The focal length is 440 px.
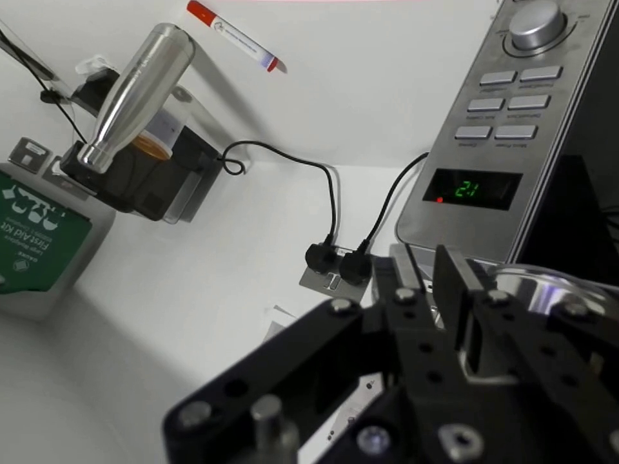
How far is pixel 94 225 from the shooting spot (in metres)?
1.55

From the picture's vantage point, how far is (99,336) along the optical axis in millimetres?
1198

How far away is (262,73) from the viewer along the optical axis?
699 mm

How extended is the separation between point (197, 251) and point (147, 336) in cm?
22.7

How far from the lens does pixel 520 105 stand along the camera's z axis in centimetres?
26.3

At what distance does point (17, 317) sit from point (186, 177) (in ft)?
2.49

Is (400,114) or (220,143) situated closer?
(400,114)

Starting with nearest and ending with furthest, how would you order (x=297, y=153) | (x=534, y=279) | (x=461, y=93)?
(x=534, y=279) → (x=461, y=93) → (x=297, y=153)

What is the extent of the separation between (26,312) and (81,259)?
0.23m

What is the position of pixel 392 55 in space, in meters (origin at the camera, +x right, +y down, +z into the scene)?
(0.097, -0.206, 0.511)

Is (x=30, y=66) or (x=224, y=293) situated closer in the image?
(x=224, y=293)

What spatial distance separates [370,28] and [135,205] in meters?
0.77

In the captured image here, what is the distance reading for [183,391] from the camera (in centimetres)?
85.4

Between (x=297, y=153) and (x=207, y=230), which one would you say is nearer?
(x=297, y=153)

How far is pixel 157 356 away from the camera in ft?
3.20

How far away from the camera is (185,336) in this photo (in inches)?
37.32

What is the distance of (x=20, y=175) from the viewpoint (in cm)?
142.0

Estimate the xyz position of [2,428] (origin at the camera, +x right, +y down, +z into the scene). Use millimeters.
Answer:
(-490, 315, 723)

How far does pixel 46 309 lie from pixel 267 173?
3.118 feet

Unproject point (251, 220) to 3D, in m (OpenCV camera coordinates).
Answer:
(-0.130, -0.026, 1.006)

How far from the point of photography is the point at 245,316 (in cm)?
84.9

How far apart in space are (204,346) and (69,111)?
1.01 meters

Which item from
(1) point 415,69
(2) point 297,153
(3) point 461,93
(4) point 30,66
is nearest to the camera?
(3) point 461,93
